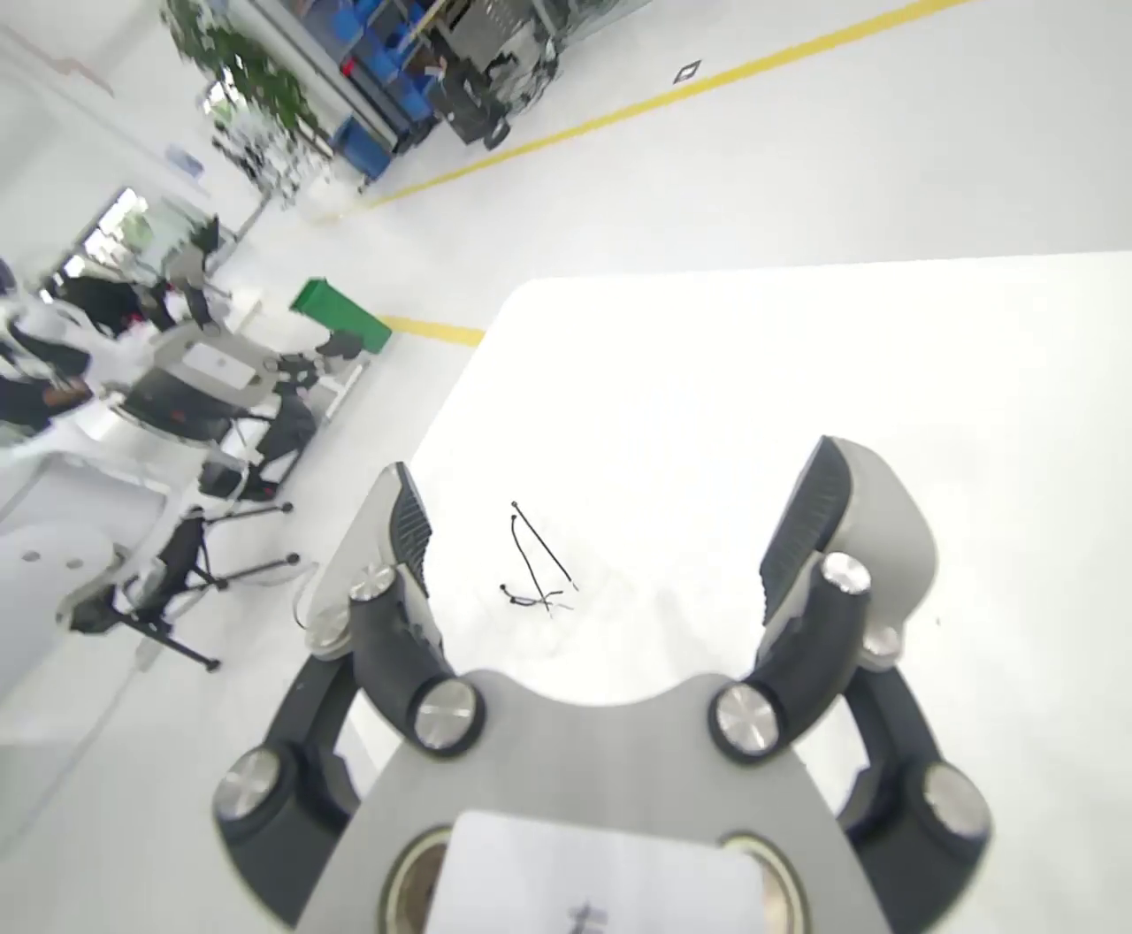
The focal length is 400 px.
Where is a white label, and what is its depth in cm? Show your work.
Pixel: (513, 874)
Endpoints: (441, 872), (760, 872)
Span in the image = 760 - 441 = 319 px
True span ≈ 3.5 cm
Depth = focal length * true span / span in the image = 400 * 3.5 / 319 = 4.4 cm
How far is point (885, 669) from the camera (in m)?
0.074
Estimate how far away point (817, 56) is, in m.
1.536
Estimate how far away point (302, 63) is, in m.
3.570
